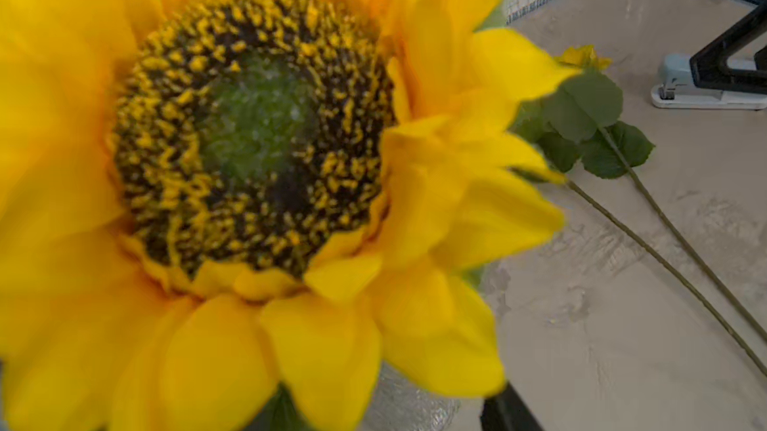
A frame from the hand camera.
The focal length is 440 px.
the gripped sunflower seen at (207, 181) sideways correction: 2.8cm to the left
